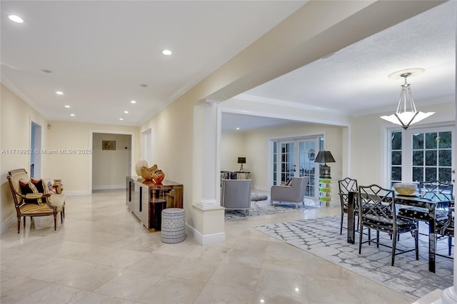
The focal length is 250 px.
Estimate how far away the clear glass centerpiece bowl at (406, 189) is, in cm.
355.9
